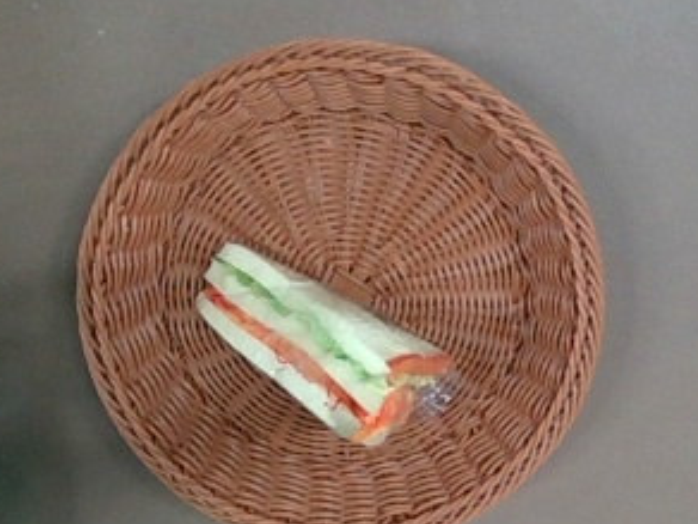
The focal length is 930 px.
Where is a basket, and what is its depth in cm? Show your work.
Pixel: (479, 195)
Edges: (77, 295), (603, 295)
Size in pixels = 603 - 77 = 526 px
Physical size ≈ 29.1 cm
Depth = focal length * physical size / size in pixels = 930 * 29.1 / 526 = 51.5 cm
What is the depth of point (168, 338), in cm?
56.3
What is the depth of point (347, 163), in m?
0.533
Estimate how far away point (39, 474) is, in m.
0.601
